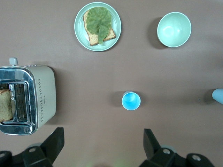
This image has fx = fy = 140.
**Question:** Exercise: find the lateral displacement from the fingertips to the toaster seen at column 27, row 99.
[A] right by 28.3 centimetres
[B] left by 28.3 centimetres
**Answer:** B

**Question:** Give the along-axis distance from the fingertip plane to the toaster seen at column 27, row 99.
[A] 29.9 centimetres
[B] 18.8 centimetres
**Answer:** A

